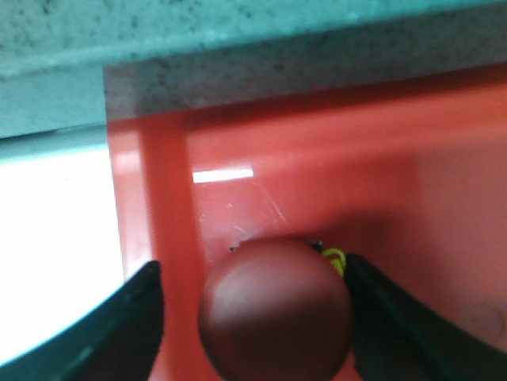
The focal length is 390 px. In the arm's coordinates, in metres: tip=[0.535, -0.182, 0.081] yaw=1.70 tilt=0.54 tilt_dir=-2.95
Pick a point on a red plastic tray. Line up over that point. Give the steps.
Red plastic tray: at (390, 172)
Where the gripper would land: (260, 288)
Gap right in the picture: about 0.055 m
Gap up in the picture: about 0.044 m
Picture right, in the arm's axes = (cos(yaw), sin(yaw)) = (cos(1.70), sin(1.70)) = (-0.129, 0.992)
Picture up, in the arm's axes = (-sin(yaw), cos(yaw)) = (-0.992, -0.129)
Move = gap right * picture right + gap up * picture up = 0.055 * (-0.129, 0.992) + 0.044 * (-0.992, -0.129) = (-0.051, 0.049) m
Goal = tip + move = (0.535, -0.182) + (-0.051, 0.049) = (0.484, -0.133) m
Distance to move = sqrt((-0.051)^2 + 0.049^2) = 0.071 m
Lined up before the move (within 0.02 m)? 0.071 >= 0.02, so no
